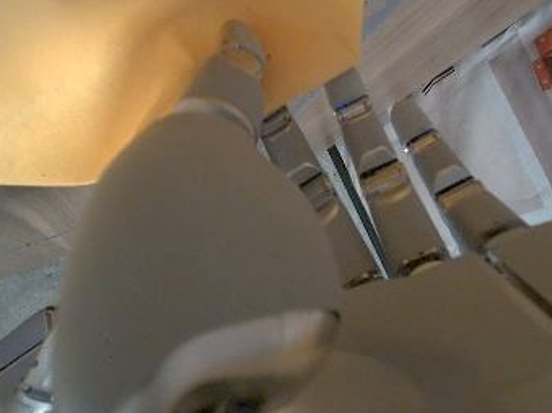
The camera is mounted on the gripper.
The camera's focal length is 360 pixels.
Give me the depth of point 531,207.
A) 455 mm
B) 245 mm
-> A
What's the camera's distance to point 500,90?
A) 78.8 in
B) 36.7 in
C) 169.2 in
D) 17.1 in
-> D
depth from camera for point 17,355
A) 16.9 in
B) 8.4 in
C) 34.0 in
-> B
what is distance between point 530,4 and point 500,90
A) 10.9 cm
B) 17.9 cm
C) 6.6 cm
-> A
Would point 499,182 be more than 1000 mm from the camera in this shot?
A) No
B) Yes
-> A
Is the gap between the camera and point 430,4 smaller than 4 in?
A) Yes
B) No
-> B
